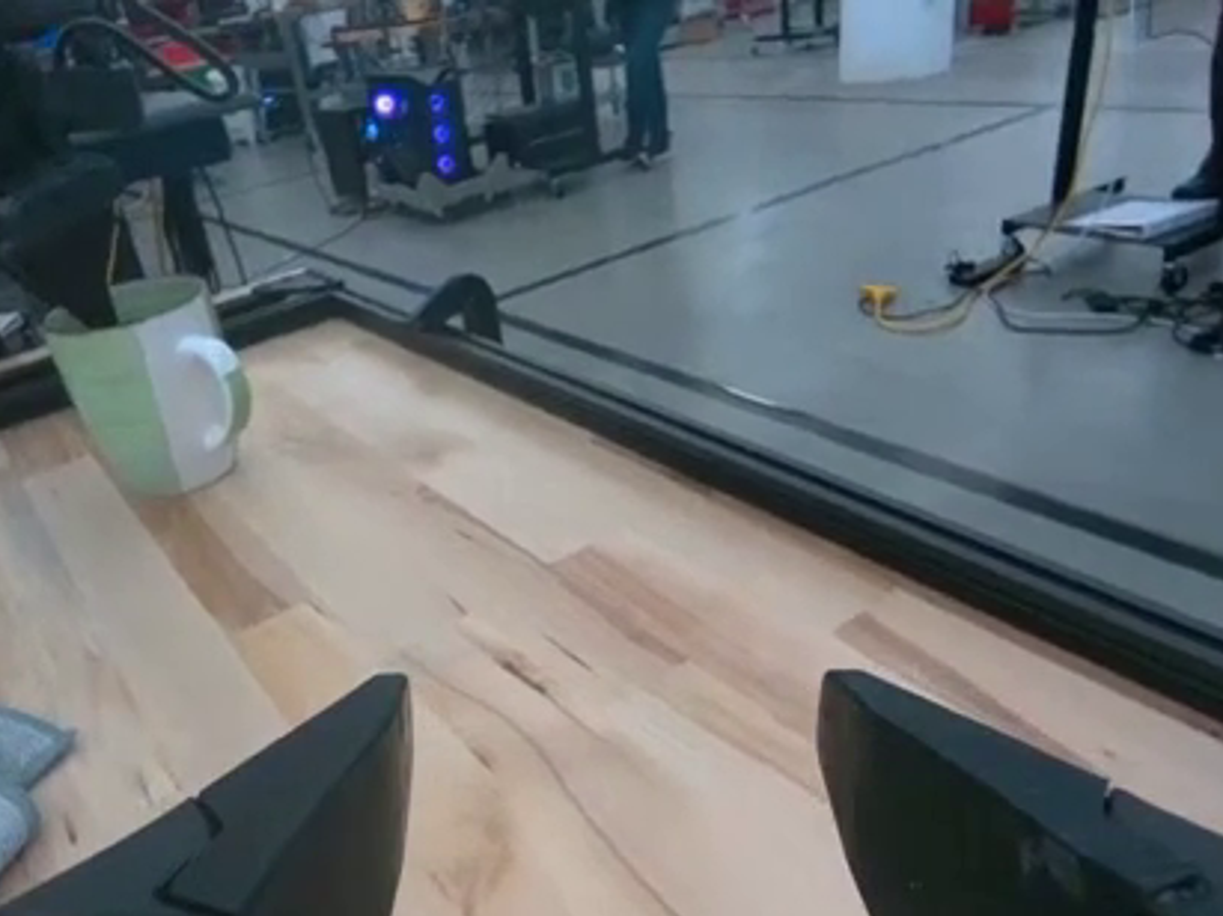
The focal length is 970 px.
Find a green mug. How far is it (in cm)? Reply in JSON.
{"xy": [147, 370], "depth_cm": 49.5}
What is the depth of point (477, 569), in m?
0.439
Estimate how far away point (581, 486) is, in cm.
49.1
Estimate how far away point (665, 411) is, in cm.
52.1
